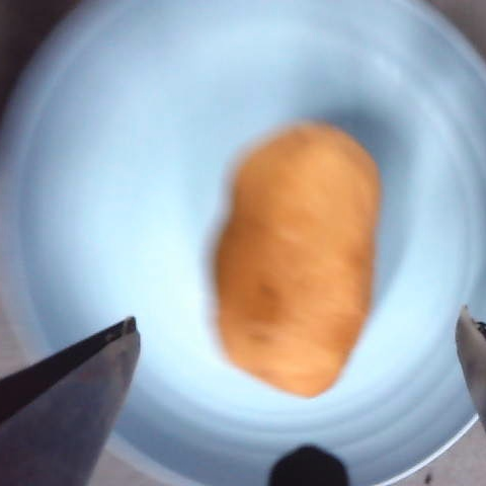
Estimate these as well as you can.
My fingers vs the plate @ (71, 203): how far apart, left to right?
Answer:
With respect to the gripper tips, the lateral displacement of the plate @ (71, 203) is 9.4 cm left.
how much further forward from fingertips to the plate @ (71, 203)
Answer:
The along-axis distance from the fingertips to the plate @ (71, 203) works out to 6.6 cm.
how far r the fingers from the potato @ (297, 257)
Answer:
The straight-line distance between the gripper tips and the potato @ (297, 257) is 2.3 cm.
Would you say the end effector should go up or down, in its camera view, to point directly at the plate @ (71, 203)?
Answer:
To point right at the plate @ (71, 203), the image-frame shift for the gripper is up.
